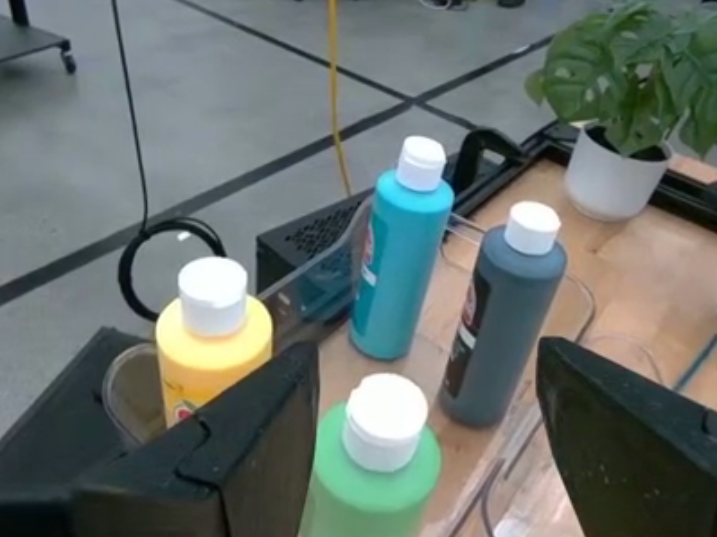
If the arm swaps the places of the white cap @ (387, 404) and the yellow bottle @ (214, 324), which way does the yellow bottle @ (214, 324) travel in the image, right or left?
right
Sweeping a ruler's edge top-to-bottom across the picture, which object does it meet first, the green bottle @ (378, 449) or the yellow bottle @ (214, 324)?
the yellow bottle
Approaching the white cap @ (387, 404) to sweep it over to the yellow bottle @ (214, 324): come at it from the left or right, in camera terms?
right
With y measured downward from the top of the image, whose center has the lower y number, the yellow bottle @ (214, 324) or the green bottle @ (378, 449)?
the yellow bottle
